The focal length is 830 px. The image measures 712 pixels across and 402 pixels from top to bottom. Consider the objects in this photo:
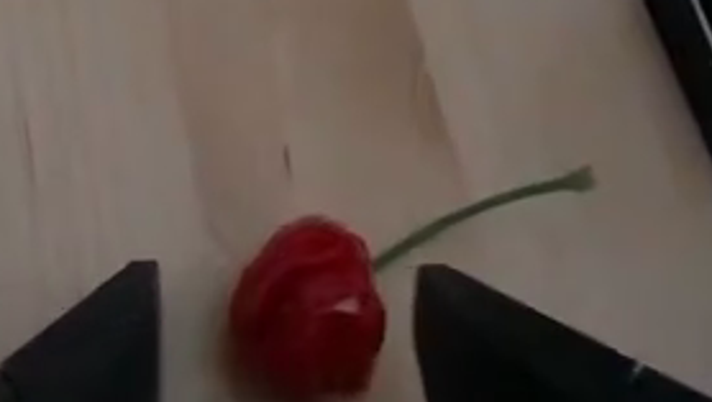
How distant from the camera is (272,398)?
11.5cm

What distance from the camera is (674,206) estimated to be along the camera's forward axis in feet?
0.540

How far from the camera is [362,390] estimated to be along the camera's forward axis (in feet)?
0.376

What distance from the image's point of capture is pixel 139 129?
121mm

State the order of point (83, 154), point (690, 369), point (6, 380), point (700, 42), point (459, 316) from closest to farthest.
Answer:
point (6, 380) → point (459, 316) → point (83, 154) → point (690, 369) → point (700, 42)

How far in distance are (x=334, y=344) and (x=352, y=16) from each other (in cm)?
6.5

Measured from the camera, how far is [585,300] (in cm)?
14.6

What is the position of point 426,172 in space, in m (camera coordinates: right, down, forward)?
(0.011, -0.005, 0.142)

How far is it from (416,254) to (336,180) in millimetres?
17

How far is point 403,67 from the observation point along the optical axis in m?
0.148

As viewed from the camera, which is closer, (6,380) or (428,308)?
(6,380)

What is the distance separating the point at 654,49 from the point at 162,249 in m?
0.115

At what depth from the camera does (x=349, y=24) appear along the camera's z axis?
0.481 ft

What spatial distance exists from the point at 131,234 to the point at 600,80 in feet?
0.327

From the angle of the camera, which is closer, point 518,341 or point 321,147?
point 518,341

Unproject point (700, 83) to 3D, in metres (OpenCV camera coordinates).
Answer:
(0.065, -0.023, 0.172)

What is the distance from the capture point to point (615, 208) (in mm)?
158

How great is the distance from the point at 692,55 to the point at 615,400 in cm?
11.9

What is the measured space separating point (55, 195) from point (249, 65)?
0.040 meters

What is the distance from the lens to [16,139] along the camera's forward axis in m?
0.111

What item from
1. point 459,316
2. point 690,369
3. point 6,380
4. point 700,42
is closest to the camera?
point 6,380

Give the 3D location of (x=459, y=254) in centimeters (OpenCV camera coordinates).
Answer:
(1.6, 0.8, 13.8)
